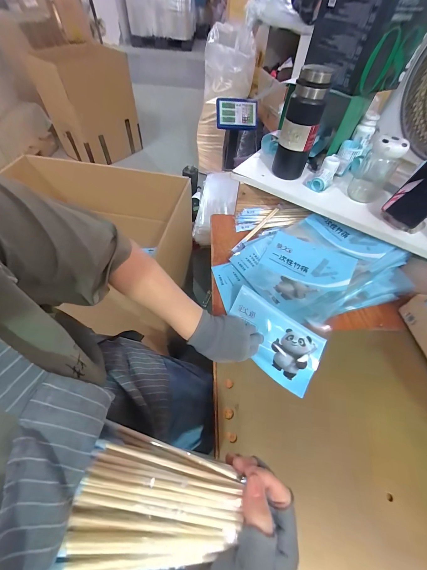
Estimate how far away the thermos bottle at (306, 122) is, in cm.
53.5
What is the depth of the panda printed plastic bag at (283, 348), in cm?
45.3
